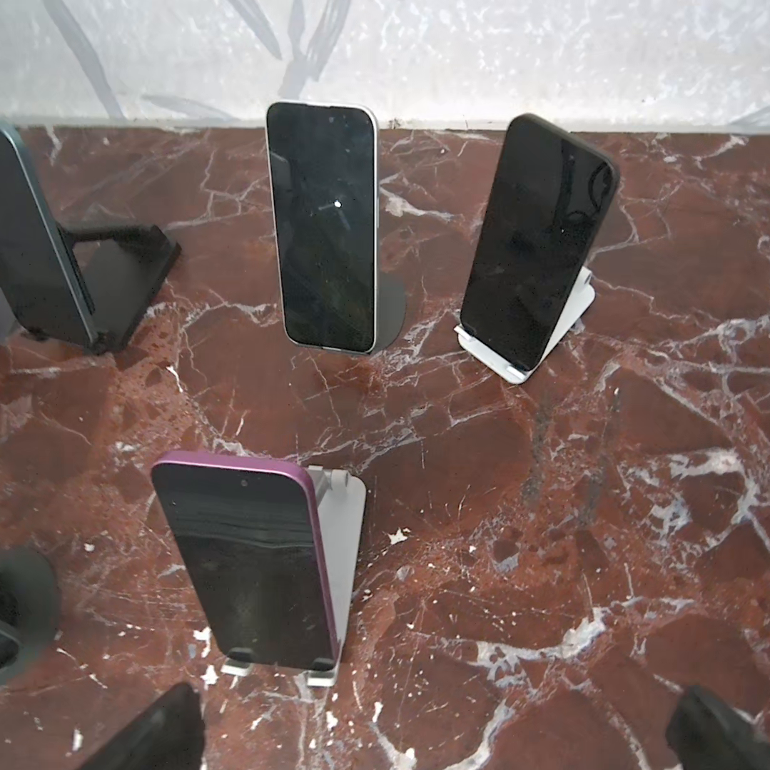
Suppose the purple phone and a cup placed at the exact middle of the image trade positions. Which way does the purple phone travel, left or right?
Right.
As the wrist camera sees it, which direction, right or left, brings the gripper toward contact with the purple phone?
Left.
